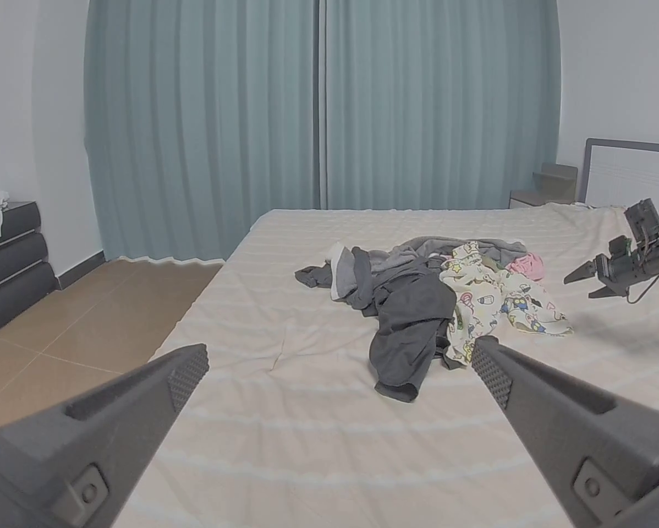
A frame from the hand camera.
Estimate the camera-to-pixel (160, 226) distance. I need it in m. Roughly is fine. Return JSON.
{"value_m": 1.7}
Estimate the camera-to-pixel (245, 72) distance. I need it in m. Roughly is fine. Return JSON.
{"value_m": 1.3}
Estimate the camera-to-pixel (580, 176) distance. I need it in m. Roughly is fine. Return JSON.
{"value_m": 1.4}
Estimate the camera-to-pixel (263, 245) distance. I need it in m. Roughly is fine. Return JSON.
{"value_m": 1.0}
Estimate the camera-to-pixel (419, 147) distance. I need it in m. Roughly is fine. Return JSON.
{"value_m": 1.6}
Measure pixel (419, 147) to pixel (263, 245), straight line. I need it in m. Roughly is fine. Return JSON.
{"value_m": 1.1}
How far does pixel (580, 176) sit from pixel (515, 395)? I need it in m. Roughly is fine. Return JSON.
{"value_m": 2.2}
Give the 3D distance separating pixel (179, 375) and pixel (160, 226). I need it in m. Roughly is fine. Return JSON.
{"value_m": 2.0}
